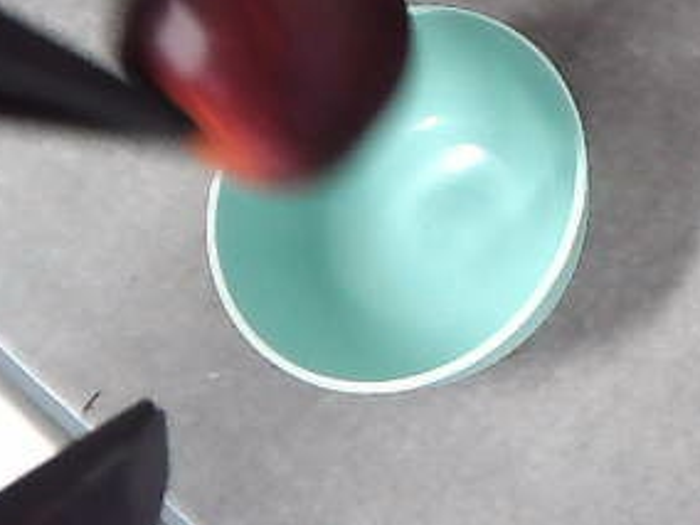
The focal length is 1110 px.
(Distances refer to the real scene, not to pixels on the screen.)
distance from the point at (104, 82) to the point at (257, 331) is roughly 4.8 inches
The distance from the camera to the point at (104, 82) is 7.8 inches.
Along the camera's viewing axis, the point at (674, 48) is 14.1 inches out.
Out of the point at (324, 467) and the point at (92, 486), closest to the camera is the point at (92, 486).
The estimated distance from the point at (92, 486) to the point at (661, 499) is 9.8 inches.
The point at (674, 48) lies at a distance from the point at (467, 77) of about 2.9 inches.
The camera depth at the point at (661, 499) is 12.7 inches.
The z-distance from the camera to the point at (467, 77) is 13.8 inches.
